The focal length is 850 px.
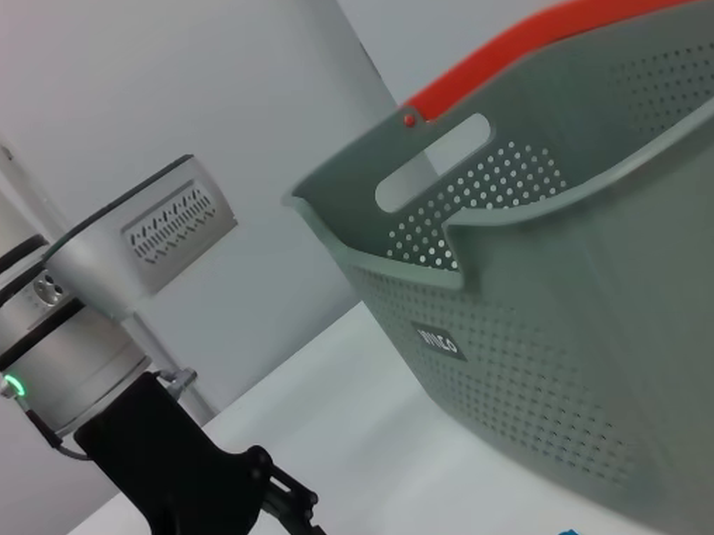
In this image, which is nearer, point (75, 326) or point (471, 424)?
point (75, 326)

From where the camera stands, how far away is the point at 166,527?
0.417 m

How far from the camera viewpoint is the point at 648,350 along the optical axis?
0.326 meters

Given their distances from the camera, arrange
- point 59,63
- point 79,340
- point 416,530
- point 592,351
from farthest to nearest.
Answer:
point 59,63
point 416,530
point 79,340
point 592,351

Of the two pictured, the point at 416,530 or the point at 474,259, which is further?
the point at 416,530

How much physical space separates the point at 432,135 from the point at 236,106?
0.938ft

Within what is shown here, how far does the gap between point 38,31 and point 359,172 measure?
0.355m

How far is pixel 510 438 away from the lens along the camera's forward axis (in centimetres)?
48.3

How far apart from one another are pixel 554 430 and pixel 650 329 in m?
0.111

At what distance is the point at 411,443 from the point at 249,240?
1.137 ft

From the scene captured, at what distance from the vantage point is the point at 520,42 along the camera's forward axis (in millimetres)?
649

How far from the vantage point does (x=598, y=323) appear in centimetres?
32.7

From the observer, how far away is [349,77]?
2.967 feet

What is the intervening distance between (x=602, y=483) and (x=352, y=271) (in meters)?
0.201

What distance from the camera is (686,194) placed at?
0.303 m

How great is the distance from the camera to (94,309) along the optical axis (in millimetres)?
409

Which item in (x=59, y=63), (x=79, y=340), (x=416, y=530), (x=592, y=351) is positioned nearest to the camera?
(x=592, y=351)

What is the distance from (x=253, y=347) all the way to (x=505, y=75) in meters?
0.397

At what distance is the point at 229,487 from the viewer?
0.432 metres

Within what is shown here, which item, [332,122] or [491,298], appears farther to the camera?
[332,122]

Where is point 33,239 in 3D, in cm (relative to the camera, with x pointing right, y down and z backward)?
(-16.3, -1.4, -43.4)

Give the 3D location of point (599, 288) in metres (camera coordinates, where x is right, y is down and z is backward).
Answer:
(0.091, 0.008, -0.317)

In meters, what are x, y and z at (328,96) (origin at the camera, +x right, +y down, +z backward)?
(-0.030, -0.181, -0.897)
